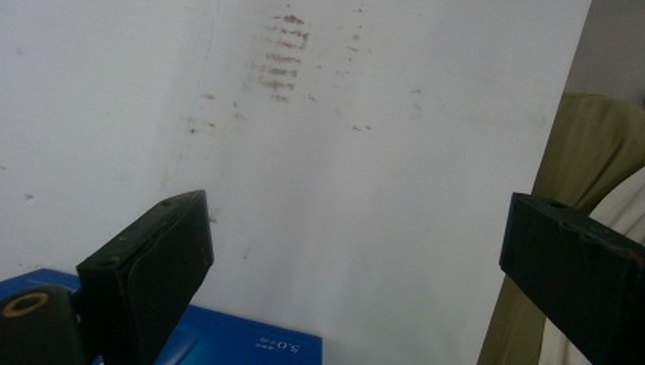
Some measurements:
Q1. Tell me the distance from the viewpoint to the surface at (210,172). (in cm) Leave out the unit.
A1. 27.8

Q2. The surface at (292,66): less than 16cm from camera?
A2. no

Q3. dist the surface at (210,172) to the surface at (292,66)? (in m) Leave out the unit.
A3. 0.113

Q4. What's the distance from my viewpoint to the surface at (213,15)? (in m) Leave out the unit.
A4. 0.273

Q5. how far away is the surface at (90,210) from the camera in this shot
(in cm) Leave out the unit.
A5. 27.8

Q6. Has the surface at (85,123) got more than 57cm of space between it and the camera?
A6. no

